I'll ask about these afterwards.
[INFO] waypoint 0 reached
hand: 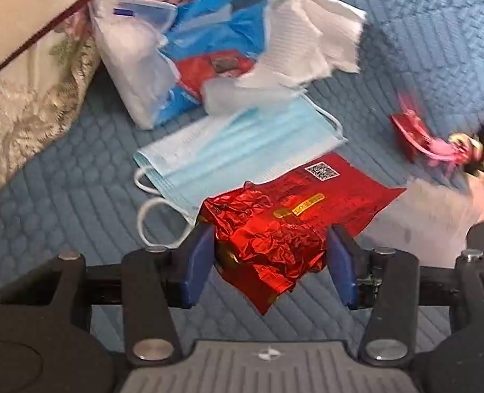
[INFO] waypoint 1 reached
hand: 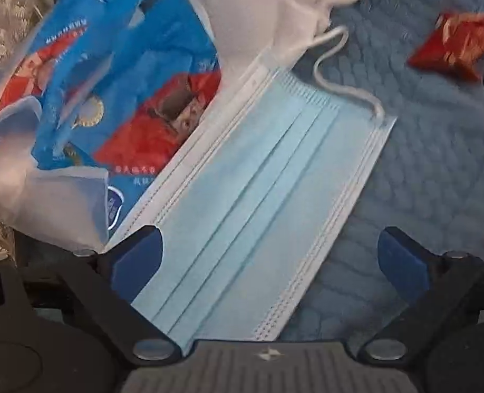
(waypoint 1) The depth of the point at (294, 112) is 21.1 cm.
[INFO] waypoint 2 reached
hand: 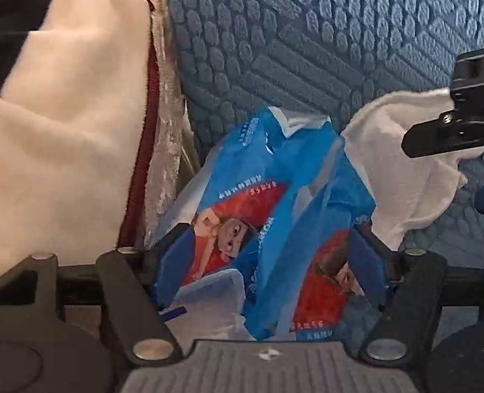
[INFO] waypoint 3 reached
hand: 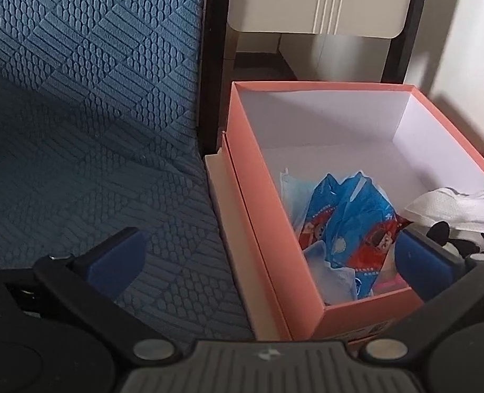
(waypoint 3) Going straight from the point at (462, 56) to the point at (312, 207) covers 42.0 cm.
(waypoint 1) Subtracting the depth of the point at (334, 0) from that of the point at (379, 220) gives -5.1 cm.
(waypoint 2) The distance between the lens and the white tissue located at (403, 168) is 22.4 cm.
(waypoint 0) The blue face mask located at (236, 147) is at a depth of 28.0 cm.
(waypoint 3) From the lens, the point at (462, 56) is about 58.0 cm away.
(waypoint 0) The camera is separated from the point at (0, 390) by 4.9 cm.
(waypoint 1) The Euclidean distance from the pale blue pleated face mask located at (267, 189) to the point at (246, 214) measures 1.6 cm.
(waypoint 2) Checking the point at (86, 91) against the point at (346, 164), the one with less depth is the point at (86, 91).
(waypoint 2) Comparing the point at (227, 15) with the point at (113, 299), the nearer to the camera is the point at (113, 299).
